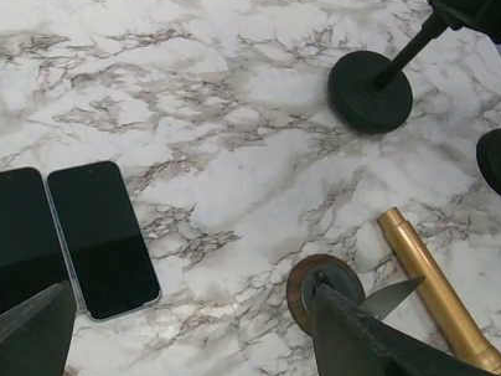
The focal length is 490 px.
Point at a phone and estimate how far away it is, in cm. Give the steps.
Pixel: (99, 227)
Edge pixels: (79, 166), (127, 312)
Size in pixels = √((127 − 79)² + (312 − 166)²) = 154 px
True size ≈ 14.6 cm
Distance from the camera = focal length × true size / size in pixels = 490 × 14.6 / 154 = 46.5 cm
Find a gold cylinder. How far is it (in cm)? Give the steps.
Pixel: (469, 343)
Edge pixels: (429, 309), (454, 291)
Size in pixels = √((454 − 429)² + (309 − 291)²) = 31 px
True size ≈ 3.3 cm
Distance from the camera = focal length × true size / size in pixels = 490 × 3.3 / 31 = 52.2 cm
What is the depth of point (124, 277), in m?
0.443
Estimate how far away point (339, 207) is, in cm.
56.1
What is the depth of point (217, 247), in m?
0.493
